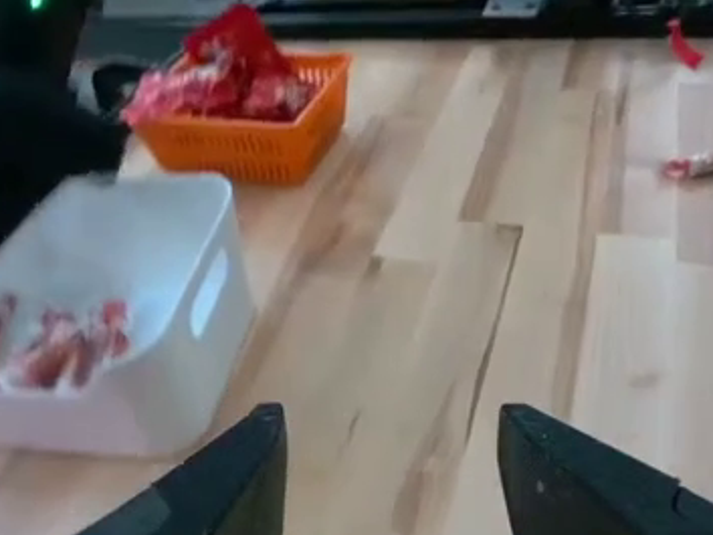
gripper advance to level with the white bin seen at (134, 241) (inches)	11.4
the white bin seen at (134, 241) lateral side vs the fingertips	left
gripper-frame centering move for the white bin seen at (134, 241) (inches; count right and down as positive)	(-5.2, 1.4)
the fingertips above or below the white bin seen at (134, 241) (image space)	below
